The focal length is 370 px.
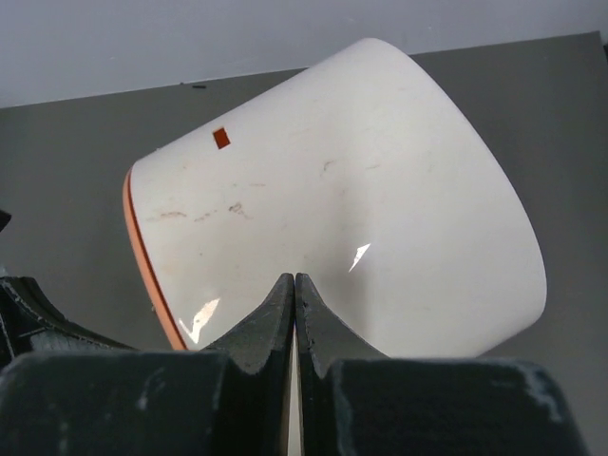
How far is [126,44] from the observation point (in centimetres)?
46.8

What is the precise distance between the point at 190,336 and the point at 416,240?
4.23 inches

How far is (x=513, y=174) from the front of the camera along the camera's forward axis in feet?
1.380

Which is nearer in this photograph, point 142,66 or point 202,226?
point 202,226

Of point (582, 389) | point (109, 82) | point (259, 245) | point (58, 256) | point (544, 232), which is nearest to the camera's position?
point (259, 245)

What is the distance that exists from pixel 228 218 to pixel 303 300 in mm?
76

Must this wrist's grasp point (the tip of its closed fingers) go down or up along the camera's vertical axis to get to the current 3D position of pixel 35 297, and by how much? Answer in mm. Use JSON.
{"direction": "down", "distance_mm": 24}

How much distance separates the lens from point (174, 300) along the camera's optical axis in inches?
6.59

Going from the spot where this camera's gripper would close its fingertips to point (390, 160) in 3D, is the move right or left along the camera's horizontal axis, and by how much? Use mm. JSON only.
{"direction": "right", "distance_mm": 43}

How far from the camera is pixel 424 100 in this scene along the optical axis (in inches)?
6.81

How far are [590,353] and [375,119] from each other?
0.352 metres

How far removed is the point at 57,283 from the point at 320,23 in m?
0.457

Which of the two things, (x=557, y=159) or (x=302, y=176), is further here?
(x=557, y=159)

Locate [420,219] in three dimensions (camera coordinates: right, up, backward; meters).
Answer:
(0.051, 0.005, -0.162)

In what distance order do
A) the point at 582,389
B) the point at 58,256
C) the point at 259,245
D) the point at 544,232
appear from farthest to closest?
the point at 58,256 > the point at 544,232 > the point at 582,389 > the point at 259,245

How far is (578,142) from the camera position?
0.420m

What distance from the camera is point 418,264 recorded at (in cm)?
16.1

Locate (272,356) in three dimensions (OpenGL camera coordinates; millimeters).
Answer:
(-6, -24, -72)

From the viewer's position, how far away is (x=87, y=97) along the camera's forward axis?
0.547 m

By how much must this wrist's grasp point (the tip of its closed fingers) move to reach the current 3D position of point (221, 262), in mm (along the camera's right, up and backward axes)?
(-34, 6, -20)

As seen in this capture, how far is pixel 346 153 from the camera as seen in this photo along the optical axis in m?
0.171

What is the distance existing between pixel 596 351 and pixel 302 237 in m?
0.362

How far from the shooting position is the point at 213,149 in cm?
18.5

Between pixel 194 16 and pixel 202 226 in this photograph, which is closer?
pixel 202 226

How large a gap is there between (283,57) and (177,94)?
0.160 m

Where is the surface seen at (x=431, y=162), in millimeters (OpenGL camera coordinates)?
(57, 31, -166)

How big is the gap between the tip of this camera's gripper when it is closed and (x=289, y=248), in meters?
0.022
